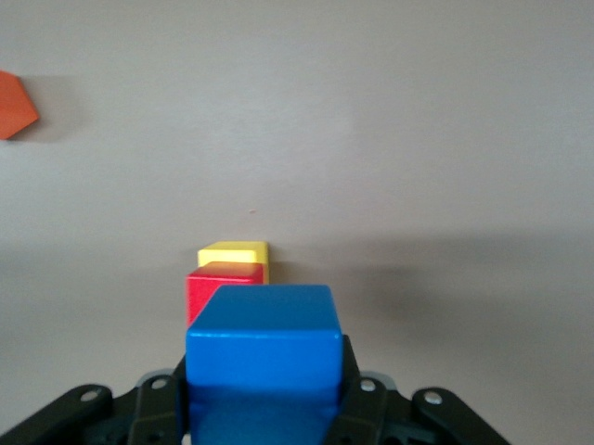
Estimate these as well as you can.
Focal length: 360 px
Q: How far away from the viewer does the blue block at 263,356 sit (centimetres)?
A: ~11.2 centimetres
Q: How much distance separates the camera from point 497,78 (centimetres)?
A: ~30.7 centimetres
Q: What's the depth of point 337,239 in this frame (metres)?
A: ~0.341 metres
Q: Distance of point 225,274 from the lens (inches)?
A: ~10.4 inches
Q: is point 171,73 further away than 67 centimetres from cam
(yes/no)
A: No
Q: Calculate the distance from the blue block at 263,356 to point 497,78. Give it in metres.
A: ~0.315 metres
